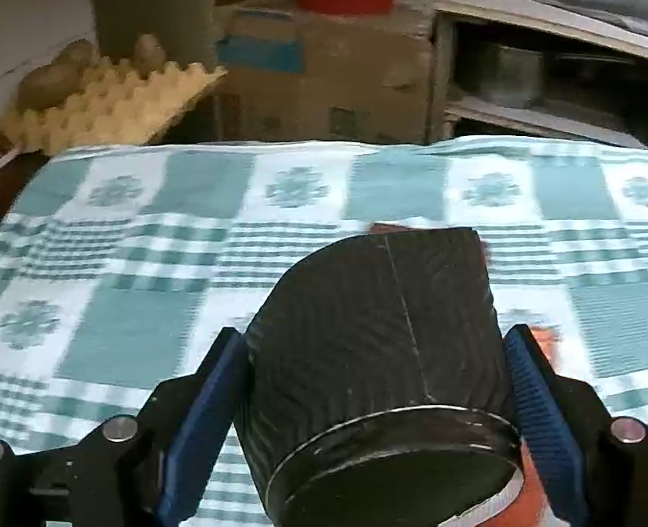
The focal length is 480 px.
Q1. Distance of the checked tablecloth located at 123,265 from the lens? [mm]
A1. 322 millimeters

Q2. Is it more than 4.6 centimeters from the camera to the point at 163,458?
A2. yes

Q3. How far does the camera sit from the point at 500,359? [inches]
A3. 4.1 inches

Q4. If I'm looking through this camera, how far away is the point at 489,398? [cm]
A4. 9.4 centimeters

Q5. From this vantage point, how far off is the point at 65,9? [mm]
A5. 664 millimeters

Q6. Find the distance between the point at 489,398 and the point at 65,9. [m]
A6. 0.878 meters

